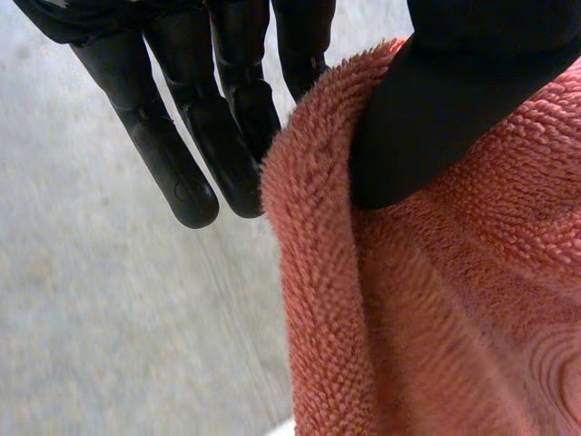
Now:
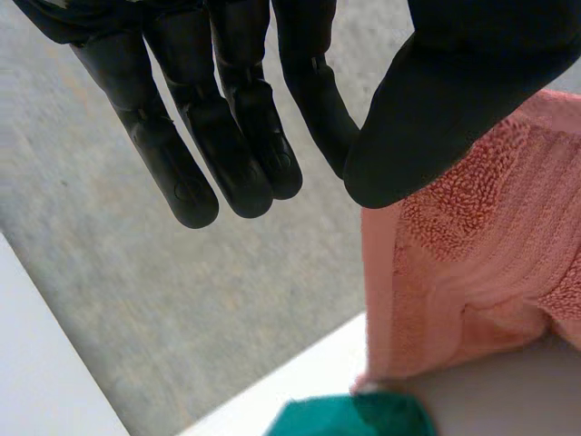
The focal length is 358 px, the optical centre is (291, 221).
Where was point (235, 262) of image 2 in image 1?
[79, 402]
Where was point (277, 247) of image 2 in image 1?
[135, 386]
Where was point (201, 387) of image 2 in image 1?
out of view
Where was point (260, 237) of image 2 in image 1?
[118, 373]
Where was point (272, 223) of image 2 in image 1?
[136, 358]
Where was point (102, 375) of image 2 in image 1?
out of view
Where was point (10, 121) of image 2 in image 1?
out of view
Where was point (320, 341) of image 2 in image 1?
out of view
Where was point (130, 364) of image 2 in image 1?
out of view
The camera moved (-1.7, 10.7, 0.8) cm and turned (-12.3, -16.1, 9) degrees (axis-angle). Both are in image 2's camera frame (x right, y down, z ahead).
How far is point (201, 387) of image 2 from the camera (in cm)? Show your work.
In image 1: out of view, so can't triangulate
Depth by eye ≈ 62.1 cm
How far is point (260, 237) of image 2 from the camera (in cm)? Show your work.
In image 1: (118, 373)
Lens distortion: small
Corrected for the turn = (118, 373) rotated by (12.3, 16.1, -9) degrees = (253, 295)
Parallax in y = 295 − 237 = 58 px
Pixels from centre = 295 − 221 = 74 px
Depth = (focal length × move down − pixels from centre × move ahead) ÷ parallax = (358 × 10.7 − 74 × 0.8) ÷ 58 = (3830.6 − 59.2) ÷ 58 = 3771.4 ÷ 58 = 65.0 cm
